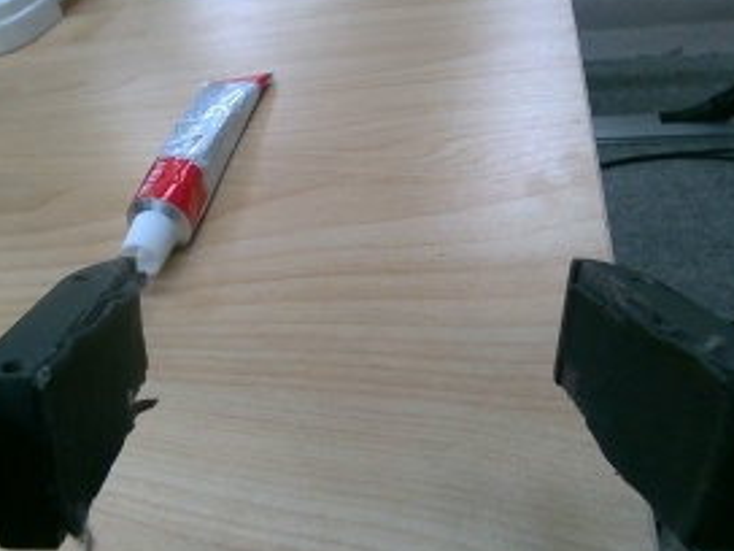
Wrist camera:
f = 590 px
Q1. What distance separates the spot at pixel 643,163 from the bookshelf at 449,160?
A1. I can't answer that: there isn't a bookshelf in the photo.

Q2. From where this photo was taken, how far away is the tube?
A2. 20.0 cm

